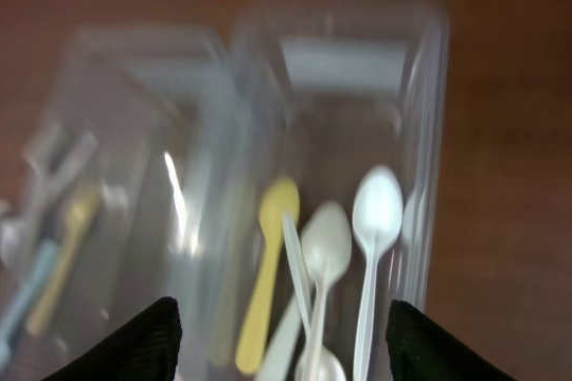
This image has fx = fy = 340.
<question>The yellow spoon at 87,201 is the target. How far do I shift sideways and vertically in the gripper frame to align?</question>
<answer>left: 20.0 centimetres / down: 8.4 centimetres</answer>
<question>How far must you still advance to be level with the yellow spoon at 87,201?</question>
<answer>about 23.6 centimetres</answer>
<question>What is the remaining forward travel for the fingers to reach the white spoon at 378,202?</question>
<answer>about 16.3 centimetres</answer>
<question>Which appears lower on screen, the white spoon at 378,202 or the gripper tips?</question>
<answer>the gripper tips</answer>
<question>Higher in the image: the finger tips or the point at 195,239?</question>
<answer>the point at 195,239</answer>
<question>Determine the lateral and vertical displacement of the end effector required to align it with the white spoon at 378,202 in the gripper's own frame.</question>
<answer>right: 7.2 centimetres / down: 4.7 centimetres</answer>
